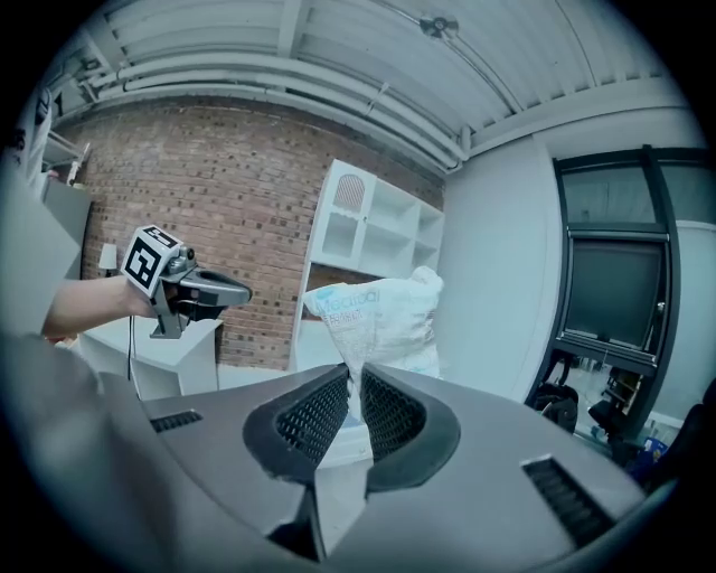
**Judging from the image, how far is the point at (402, 273) from the point at (481, 175) in meters? Roughly is fine.**
~1.3 m.

**What depth would a depth sensor at the camera report for the point at (497, 250) in meters? Roughly is fine.**
~1.1 m.

**Please verify whether the lens is less than 1 m from the point at (431, 170).**
No.

